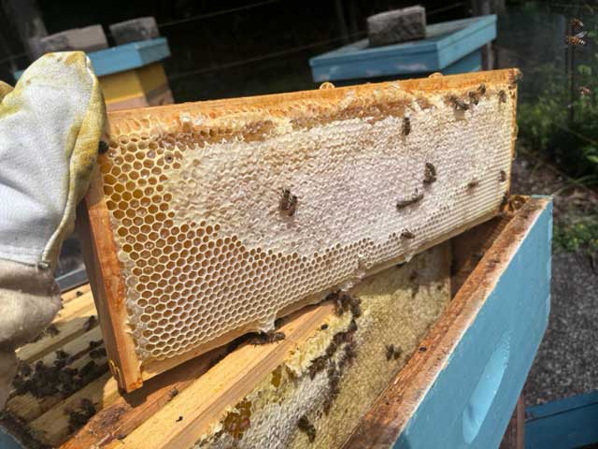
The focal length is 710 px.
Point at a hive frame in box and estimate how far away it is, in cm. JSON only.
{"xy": [289, 110], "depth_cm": 57.9}
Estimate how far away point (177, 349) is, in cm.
55.3
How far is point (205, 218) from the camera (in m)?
0.542
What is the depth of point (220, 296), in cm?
56.8
